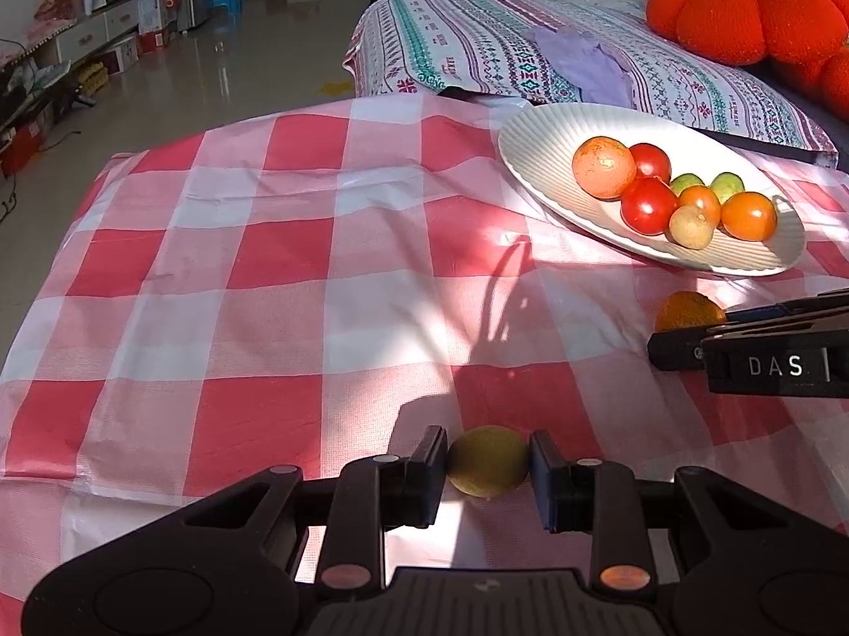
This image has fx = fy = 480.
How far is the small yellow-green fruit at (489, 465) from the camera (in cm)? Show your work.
Physical size: about 2.3 cm
Edges: (489, 425), (489, 498)
Apparent size = 498 - 425 = 73 px
Distance = focal length * physical size / apparent size = 480 * 2.3 / 73 = 15.1 cm
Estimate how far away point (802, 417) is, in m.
0.202
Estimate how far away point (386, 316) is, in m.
0.212
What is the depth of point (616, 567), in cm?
6.3
